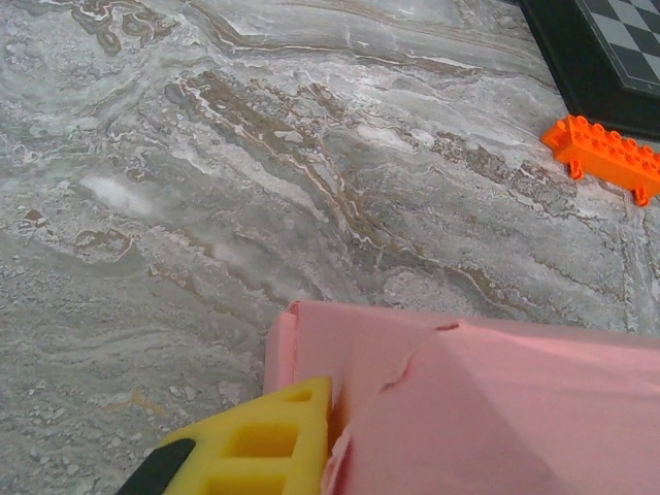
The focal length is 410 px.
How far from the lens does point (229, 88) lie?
23.7 cm

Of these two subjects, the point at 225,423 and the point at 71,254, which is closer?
the point at 225,423

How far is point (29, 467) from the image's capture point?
5.34 inches

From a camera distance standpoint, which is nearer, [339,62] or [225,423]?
[225,423]

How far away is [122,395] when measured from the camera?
0.153 metres

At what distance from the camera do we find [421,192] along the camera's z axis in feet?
0.818

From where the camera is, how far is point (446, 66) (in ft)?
1.041

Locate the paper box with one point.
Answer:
(495, 411)

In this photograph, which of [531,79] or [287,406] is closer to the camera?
[287,406]

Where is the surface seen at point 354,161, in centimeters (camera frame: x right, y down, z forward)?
(1.1, -5.2, 24.2)

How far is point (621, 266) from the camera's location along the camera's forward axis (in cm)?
27.9

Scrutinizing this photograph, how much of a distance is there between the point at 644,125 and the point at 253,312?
37.3cm

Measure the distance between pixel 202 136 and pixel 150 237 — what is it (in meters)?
0.065

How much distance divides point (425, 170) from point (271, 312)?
0.453 ft

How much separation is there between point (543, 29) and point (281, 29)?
0.266 m

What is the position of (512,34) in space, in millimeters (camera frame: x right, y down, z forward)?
(165, -199, 374)

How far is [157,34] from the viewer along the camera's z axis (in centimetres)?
23.7

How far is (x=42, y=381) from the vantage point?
147 mm
